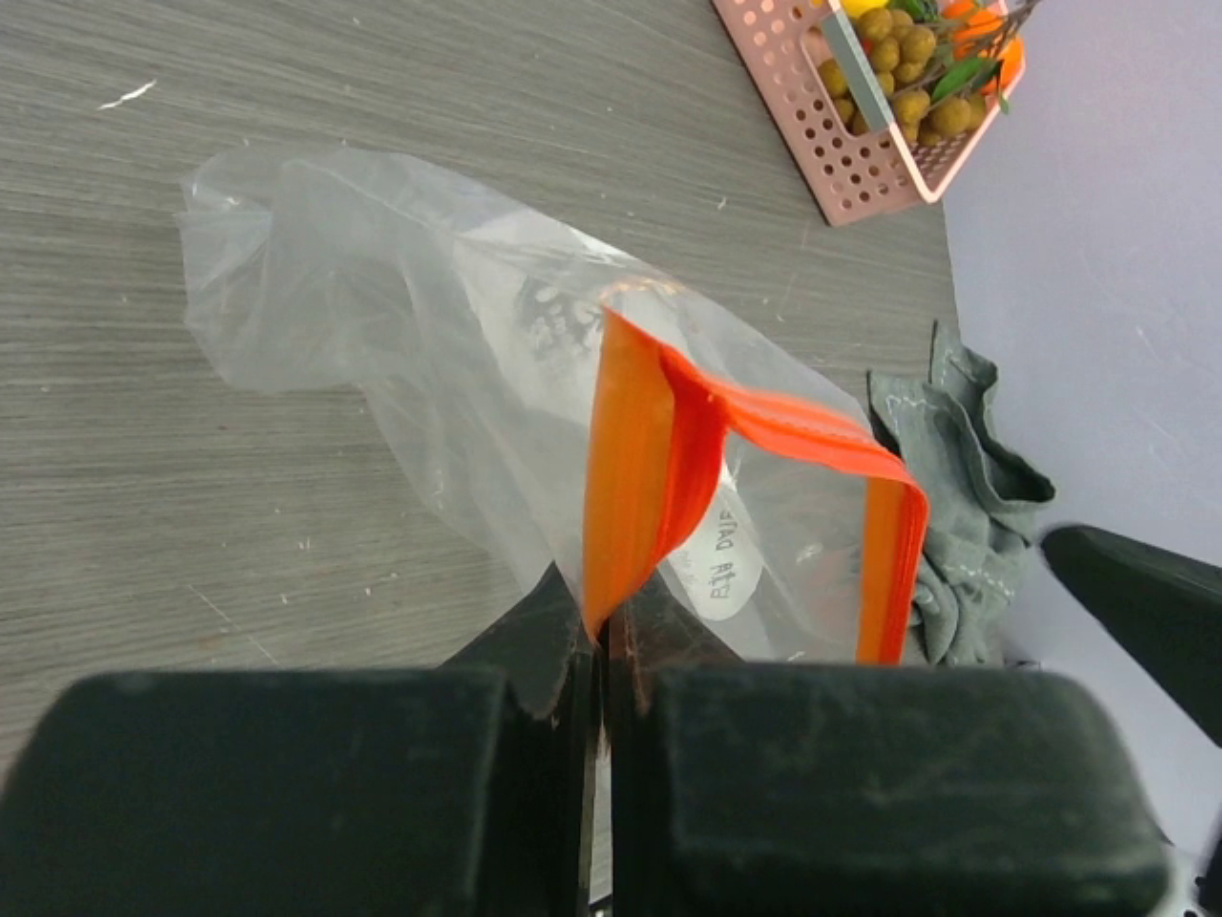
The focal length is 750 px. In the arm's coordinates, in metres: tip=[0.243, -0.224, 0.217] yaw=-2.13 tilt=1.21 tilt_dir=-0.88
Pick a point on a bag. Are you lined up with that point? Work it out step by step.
Bag: at (384, 276)
Going straight down, the gripper lands at: (278, 582)
Offset right in the image ≈ 0.025 m
Offset up in the image ≈ 0.133 m
Image right, in the arm's axes = (cos(yaw), sin(yaw)) = (cos(-2.13), sin(-2.13)) = (-0.531, -0.848)
Image up, in the arm's axes = (-sin(yaw), cos(yaw)) = (0.848, -0.531)
Move = offset right × image right + offset up × image up = 0.025 × (-0.531, -0.848) + 0.133 × (0.848, -0.531) = (0.100, -0.092) m
Goal = tip + move = (0.243, -0.224) + (0.100, -0.092) = (0.343, -0.316) m
Length of the move = √(0.100² + (-0.092)²) = 0.136 m
Lined up (within 0.02 m)? 0.136 ≥ 0.02, so no
